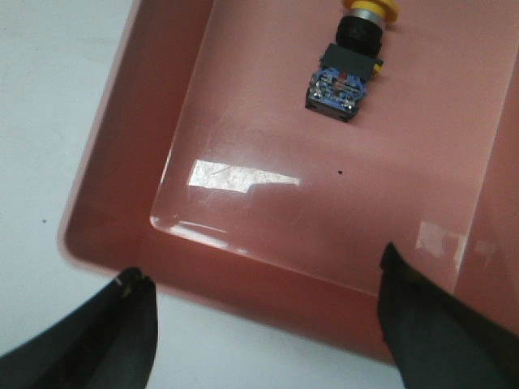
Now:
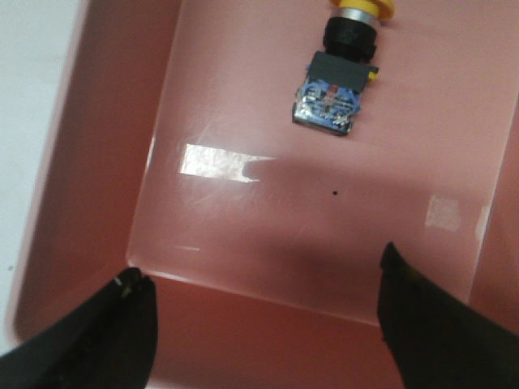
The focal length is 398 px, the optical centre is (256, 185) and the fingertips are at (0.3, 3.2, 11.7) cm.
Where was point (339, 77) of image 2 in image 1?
[349, 66]
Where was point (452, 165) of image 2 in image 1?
[446, 155]
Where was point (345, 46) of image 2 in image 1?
[354, 41]
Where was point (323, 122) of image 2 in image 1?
[333, 105]
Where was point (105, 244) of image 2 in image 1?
[132, 205]
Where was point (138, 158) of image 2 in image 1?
[165, 135]
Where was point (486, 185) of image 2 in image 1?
[476, 174]
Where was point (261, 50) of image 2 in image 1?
[280, 43]
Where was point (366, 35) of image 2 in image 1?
[374, 32]
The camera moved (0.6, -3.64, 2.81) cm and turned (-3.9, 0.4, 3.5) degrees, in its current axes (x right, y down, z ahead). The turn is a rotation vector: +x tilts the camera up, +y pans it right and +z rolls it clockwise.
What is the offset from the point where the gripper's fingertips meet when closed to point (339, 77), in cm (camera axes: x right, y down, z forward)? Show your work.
Same point in image 1: (349, 66)
Lens distortion: small
Without the rotation = (349, 66) rotated by (3.9, -0.4, -3.5) degrees = (340, 30)
Disparity in y = 30 − 77 = -47 px
Pixels from centre = 30 − 185 = -155 px
Depth = (focal length × move down − pixels from centre × move ahead) ÷ disparity = (398 × (-3.64) − (-155) × 2.81) ÷ (-47) = (-1448.72 − (-435.55)) ÷ (-47) = -1013.17 ÷ (-47) = 21.6 cm
Right of the camera = (x − centre x) × depth ÷ focal length = (339 − 256) × 21.6 ÷ 398 = 4.5 cm
Down from the camera = (y − centre y) × depth ÷ focal length = (77 − 185) × 21.6 ÷ 398 = -5.9 cm
From the fingertips = (right, down, depth) − fingertips = (4.5, -5.9, 21.6) − (0.3, 3.2, 11.7) = (4.2, -9.1, 9.9) cm
Would closing now pinch that exact spot? no
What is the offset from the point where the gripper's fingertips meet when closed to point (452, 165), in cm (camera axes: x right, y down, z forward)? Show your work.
Same point in image 1: (446, 155)
Lens distortion: small
Without the rotation = (446, 155) rotated by (3.9, -0.4, -3.5) degrees = (441, 116)
Disparity in y = 116 − 165 = -49 px
Pixels from centre = 116 − 185 = -69 px
Depth = (focal length × move down − pixels from centre × move ahead) ÷ disparity = (398 × (-3.64) − (-69) × 2.81) ÷ (-49) = (-1448.72 − (-193.89)) ÷ (-49) = -1254.83 ÷ (-49) = 25.6 cm
Right of the camera ≈ 12.5 cm
Down from the camera ≈ -1.2 cm
From the fingertips = (right, down, depth) − fingertips = (12.5, -1.2, 25.6) − (0.3, 3.2, 11.7) = (12.2, -4.4, 13.9) cm
Would closing now pinch that exact spot? no
